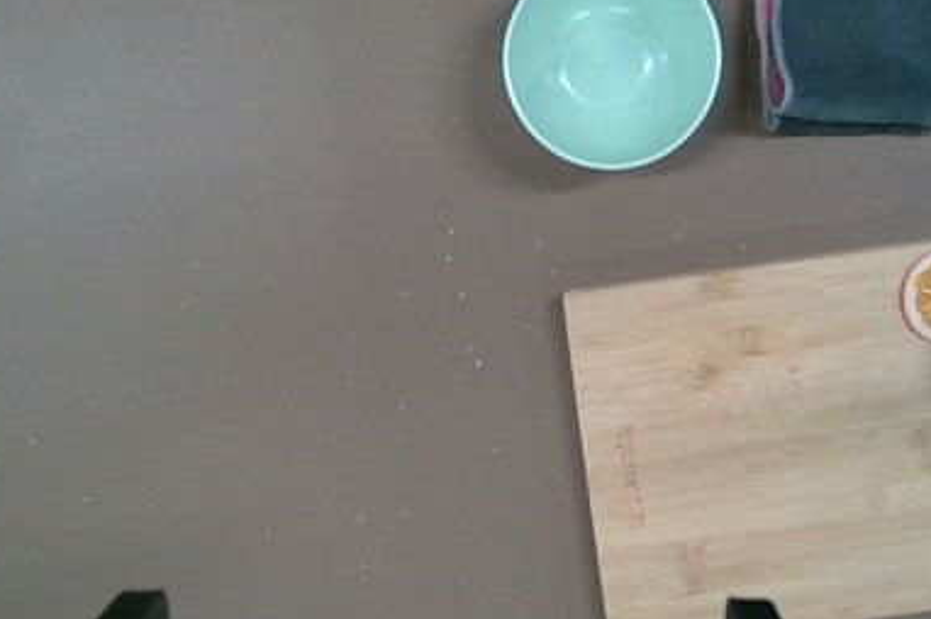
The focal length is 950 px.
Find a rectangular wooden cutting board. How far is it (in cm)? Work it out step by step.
Location: (832, 432)
Opposite edges: (827, 256), (877, 618)
Size in the image = √((877 − 827)² + (618 − 256)²) = 365 px
True size ≈ 23.9 cm
Depth = focal length × true size / size in the image = 950 × 23.9 / 365 = 62.2 cm
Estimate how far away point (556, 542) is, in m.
0.610
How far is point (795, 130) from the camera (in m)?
0.575
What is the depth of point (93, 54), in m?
0.566
